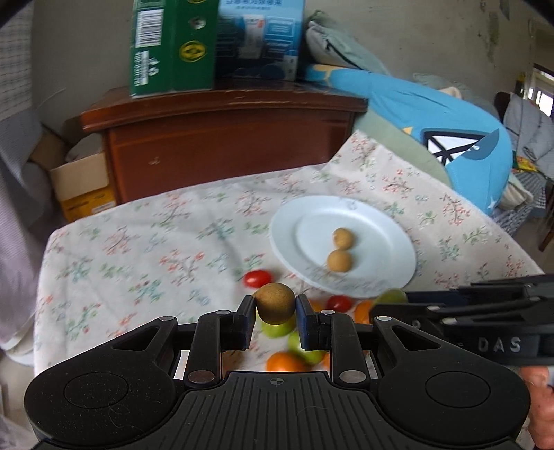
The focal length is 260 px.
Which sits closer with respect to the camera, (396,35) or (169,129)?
(169,129)

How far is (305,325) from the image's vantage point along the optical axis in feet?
0.358

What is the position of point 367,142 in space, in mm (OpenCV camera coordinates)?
(169, -182, 442)

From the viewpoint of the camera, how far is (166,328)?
0.088 metres

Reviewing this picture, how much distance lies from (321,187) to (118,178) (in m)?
0.346

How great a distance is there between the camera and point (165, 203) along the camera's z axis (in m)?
0.374

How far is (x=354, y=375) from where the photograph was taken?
61mm

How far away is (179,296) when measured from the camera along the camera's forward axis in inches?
10.15

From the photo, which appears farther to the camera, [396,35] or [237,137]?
[396,35]

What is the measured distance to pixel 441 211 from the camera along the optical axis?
0.367 metres

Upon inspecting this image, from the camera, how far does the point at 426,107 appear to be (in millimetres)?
341

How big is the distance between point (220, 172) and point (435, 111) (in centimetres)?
37.8

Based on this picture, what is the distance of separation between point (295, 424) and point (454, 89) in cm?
74.3

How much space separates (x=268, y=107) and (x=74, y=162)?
0.378 metres

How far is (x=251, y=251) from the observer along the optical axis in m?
0.324

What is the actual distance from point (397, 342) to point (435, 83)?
47.98 inches

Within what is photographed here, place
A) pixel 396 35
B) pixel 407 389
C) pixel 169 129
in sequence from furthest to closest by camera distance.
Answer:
pixel 396 35 → pixel 169 129 → pixel 407 389

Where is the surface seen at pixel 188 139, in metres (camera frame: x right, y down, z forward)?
(-0.133, -0.149, 0.348)

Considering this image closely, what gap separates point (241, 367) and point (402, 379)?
0.181 m

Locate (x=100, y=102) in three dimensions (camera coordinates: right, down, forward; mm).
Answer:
(-276, -213, 289)

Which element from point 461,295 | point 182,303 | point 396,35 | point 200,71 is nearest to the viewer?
point 461,295

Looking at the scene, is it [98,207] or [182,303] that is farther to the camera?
[98,207]

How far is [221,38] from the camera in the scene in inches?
18.23
